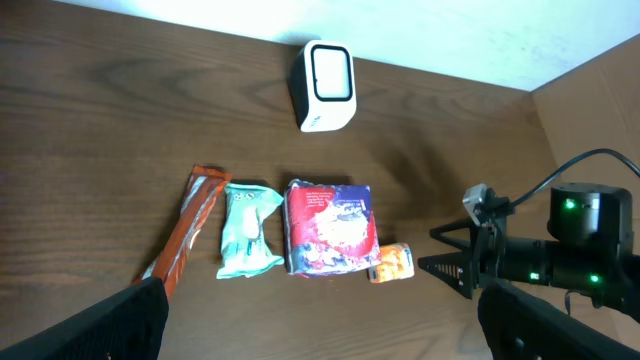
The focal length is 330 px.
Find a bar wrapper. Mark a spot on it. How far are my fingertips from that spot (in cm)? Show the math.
Where the fingertips would meet: pixel (319, 295), depth ≈ 9.5 cm
Bar wrapper: pixel (330, 221), depth ≈ 43.6 cm
Forward = object depth - fingertip depth = 43.6 - 9.5 = 34.1 cm
Right of the fingertips ≈ 1.2 cm
Down from the fingertips ≈ 2.1 cm
Total distance = sqrt(forward^2 + right^2 + down^2) = sqrt(34.1^2 + 1.2^2 + 2.1^2) = 34.2 cm
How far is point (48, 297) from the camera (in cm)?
32.5
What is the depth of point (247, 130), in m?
0.486
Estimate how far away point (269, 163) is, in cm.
48.8
